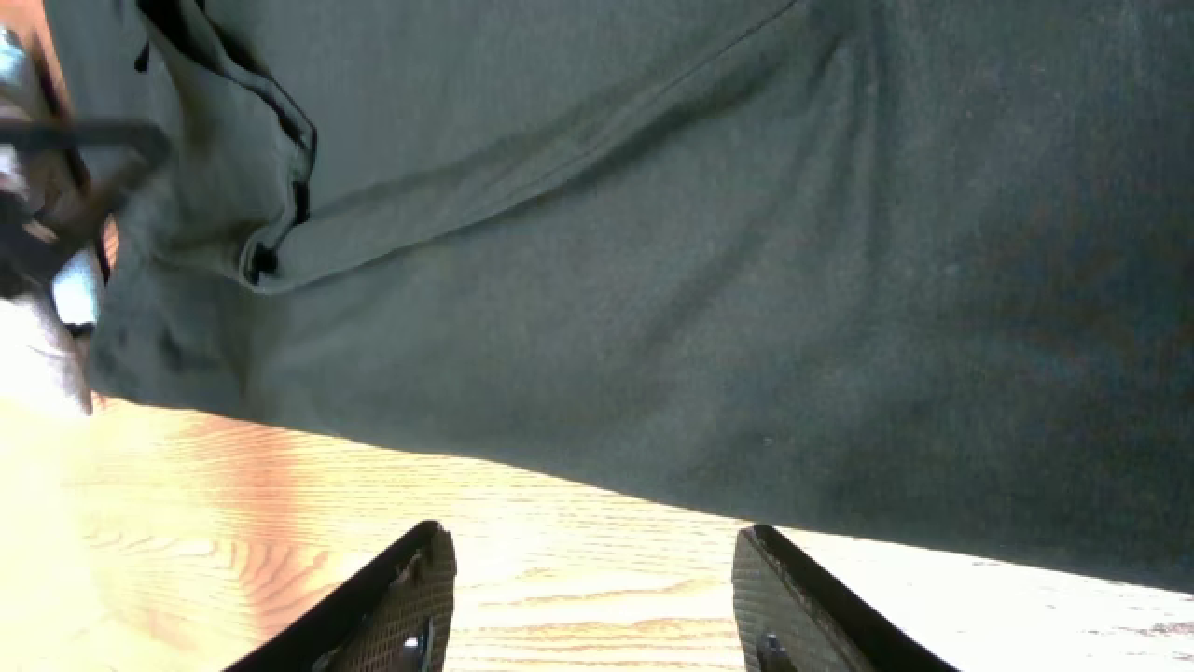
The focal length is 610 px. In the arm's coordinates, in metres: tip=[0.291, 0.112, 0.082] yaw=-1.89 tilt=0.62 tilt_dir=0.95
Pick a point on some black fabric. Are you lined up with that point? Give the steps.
Black fabric: at (732, 258)
Going straight down, the gripper lands at: (781, 390)
Error right in the picture: about -0.017 m
Error up in the picture: about 0.035 m
Picture right, in the arm's axes = (cos(yaw), sin(yaw)) = (cos(-1.89), sin(-1.89)) = (-0.314, -0.949)
Picture up, in the arm's axes = (-sin(yaw), cos(yaw)) = (0.949, -0.314)
Move = error right * picture right + error up * picture up = -0.017 * (-0.314, -0.949) + 0.035 * (0.949, -0.314) = (0.039, 0.005) m
Target = tip + move = (0.291, 0.112) + (0.039, 0.005) = (0.330, 0.117) m
Length of the move = sqrt(0.039^2 + 0.005^2) = 0.039 m
Lined up (within 0.02 m)? 0.039 >= 0.02, so no
